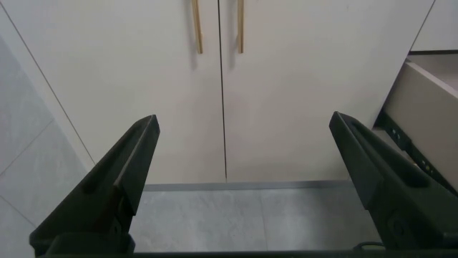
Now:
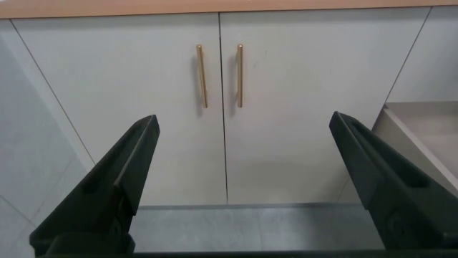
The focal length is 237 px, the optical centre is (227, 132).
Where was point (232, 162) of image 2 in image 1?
[231, 129]
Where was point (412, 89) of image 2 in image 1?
[444, 33]
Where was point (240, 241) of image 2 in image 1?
[241, 223]
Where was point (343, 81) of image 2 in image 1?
[361, 22]
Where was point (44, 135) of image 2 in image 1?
[13, 89]
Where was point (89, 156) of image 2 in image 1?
[70, 122]
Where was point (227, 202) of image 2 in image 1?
[226, 181]
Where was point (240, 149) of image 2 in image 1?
[240, 113]
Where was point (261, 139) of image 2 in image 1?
[265, 100]
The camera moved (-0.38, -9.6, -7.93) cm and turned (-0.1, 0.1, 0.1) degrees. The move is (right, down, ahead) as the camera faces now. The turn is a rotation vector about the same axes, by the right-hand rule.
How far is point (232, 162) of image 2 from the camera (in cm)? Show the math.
Match in image 1: (231, 129)
Lens distortion: small
With the camera's turn undone = (231, 129) rotated by (0.1, -0.1, -0.1) degrees = (231, 129)
Parallax in y = 129 − 162 = -33 px
Pixels from centre = 129 − 132 = -3 px
Depth = (focal length × move down − pixels from centre × move ahead) / parallax = (237 × (-9.6) − (-3) × (-7.93)) / (-33) = (-2275.2 − 23.79) / (-33) = -2298.99 / (-33) = 69.7 cm
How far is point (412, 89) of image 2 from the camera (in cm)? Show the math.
Match in image 1: (444, 33)
Lens distortion: small
With the camera's turn undone = (444, 33) rotated by (0.1, -0.1, -0.1) degrees = (443, 32)
Parallax in y = 32 − 89 = -57 px
Pixels from centre = 32 − 132 = -100 px
Depth = (focal length × move down − pixels from centre × move ahead) / parallax = (237 × (-9.6) − (-100) × (-7.93)) / (-57) = (-2275.2 − 793) / (-57) = -3068.2 / (-57) = 53.8 cm
